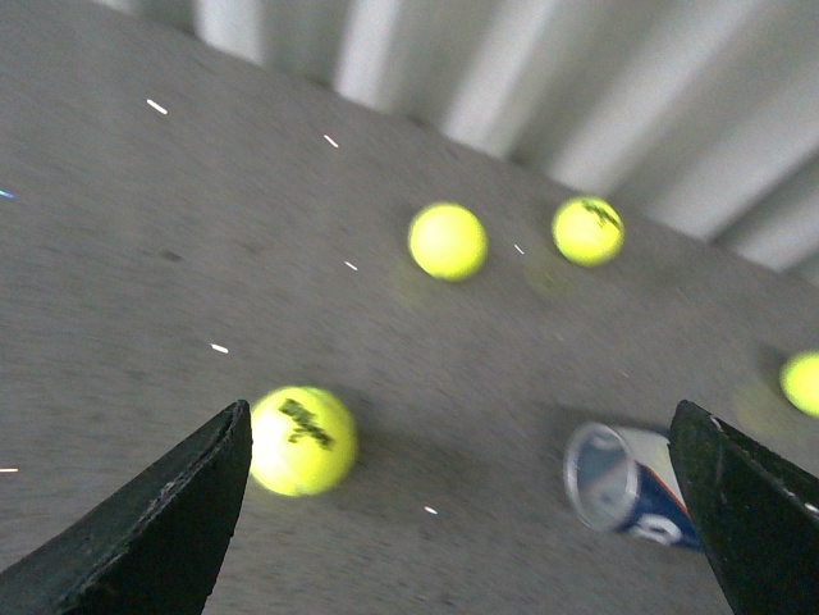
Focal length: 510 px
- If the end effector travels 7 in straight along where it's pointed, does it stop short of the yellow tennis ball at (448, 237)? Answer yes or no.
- Yes.
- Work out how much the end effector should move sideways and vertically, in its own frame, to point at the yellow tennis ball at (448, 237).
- 1.1 in to the right; 3.9 in down.
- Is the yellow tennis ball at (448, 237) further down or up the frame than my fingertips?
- Up.
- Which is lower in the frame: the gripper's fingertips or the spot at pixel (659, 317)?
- The gripper's fingertips.
